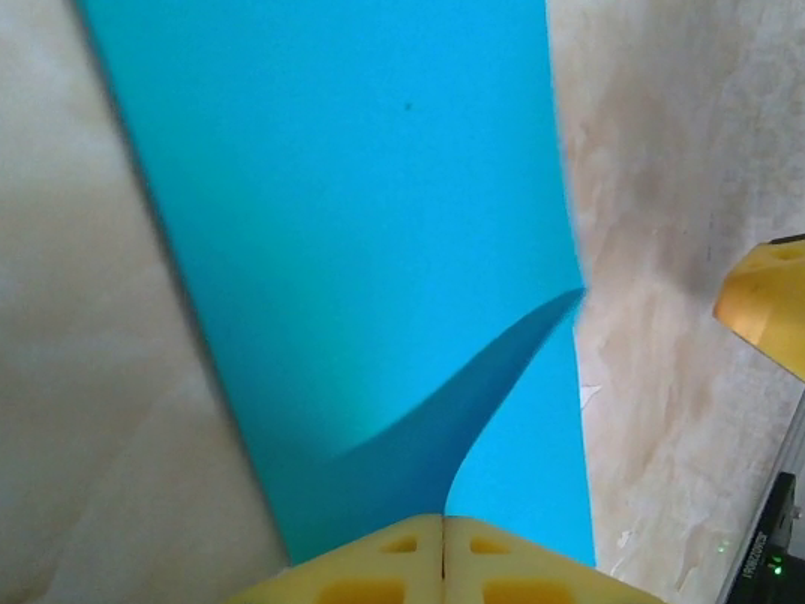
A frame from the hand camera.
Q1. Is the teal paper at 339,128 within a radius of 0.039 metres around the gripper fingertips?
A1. No.

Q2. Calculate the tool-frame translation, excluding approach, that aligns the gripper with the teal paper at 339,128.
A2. Left by 0.016 metres, then up by 0.060 metres.

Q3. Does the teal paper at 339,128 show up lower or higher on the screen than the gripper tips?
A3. Higher.

